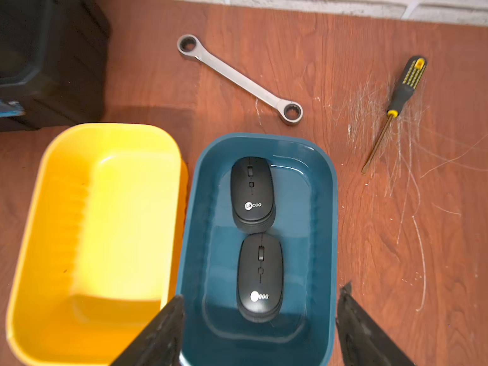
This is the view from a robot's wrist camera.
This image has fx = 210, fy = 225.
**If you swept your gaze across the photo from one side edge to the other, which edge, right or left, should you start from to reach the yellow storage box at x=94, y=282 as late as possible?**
Right

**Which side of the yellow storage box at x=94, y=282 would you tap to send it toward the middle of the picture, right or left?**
Left

